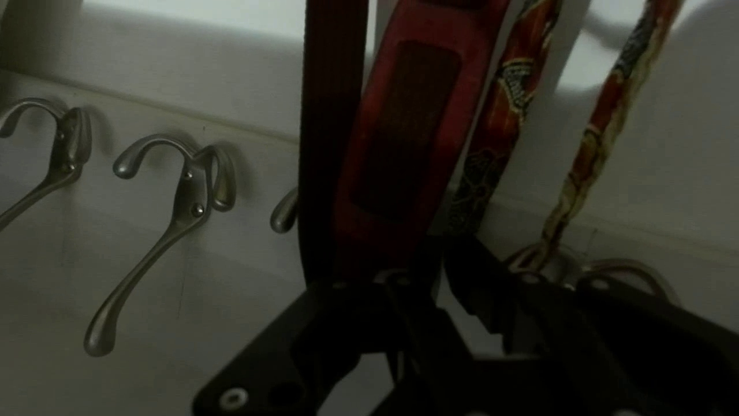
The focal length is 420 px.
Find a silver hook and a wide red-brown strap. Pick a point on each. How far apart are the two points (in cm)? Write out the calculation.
Silver hook: pixel (283, 217), depth ~ 17.9 cm
Wide red-brown strap: pixel (514, 84), depth ~ 13.7 cm
Difference in the image plane ~ 9.4 cm
Depth difference = 17.9 - 13.7 = 4.2 cm
Total distance = sqrt(difference in the image plane**2 + depth difference**2) = sqrt(9.4**2 + 4.2**2) = 10.3 cm
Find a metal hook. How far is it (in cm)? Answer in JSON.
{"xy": [204, 195], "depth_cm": 21.2}
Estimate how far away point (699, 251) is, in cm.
16.0
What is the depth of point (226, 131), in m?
0.210
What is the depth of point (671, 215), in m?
0.166
